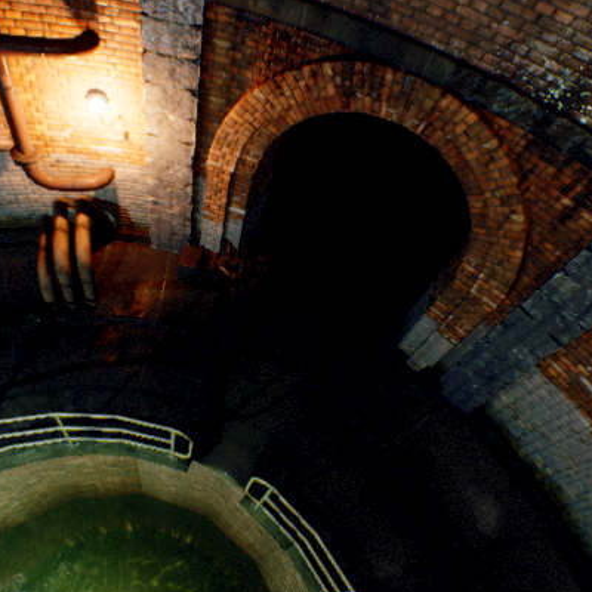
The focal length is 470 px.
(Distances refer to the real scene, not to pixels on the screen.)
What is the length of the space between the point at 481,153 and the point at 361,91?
149cm

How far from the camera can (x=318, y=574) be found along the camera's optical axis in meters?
6.20

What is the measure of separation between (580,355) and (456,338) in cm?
162

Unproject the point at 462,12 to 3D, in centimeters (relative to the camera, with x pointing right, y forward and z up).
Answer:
(156, 462, 268)

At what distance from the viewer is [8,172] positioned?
667cm

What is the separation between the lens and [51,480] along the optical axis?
8.94 metres

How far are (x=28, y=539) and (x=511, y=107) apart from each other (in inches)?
534

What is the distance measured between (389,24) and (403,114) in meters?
0.98

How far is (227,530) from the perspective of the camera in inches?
419

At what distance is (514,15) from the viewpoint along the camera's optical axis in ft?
14.6

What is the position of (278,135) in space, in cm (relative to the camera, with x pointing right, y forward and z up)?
(-25, 633, 213)

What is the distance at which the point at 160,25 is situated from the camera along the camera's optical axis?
16.9 ft

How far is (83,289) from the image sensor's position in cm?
744

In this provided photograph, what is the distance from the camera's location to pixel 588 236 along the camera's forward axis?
5235 millimetres

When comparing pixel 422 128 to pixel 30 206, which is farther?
pixel 30 206

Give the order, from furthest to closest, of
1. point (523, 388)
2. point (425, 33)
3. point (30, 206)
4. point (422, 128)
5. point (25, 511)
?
1. point (25, 511)
2. point (30, 206)
3. point (523, 388)
4. point (422, 128)
5. point (425, 33)

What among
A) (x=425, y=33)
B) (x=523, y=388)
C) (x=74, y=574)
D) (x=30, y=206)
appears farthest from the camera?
(x=74, y=574)

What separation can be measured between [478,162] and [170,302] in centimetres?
523

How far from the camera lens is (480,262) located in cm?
630

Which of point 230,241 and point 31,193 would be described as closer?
point 31,193

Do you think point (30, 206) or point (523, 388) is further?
point (30, 206)

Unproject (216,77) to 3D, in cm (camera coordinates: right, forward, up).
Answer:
(-99, 580, 267)

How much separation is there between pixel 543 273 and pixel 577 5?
2.78 meters
